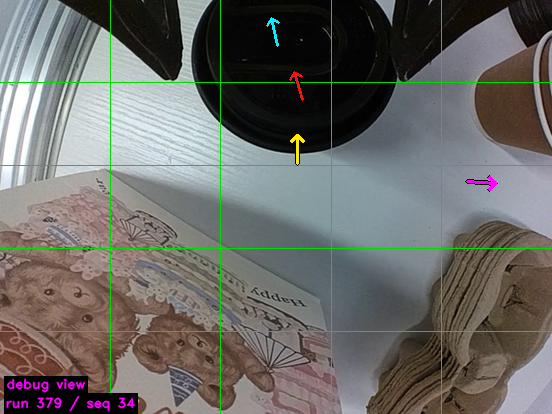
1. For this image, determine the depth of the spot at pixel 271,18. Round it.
9 cm
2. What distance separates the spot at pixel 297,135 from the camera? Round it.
11 cm
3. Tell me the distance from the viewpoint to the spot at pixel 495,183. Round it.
21 cm
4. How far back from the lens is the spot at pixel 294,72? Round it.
10 cm
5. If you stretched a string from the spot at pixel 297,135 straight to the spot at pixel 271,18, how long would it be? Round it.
5 cm
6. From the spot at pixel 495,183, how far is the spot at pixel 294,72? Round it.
22 cm
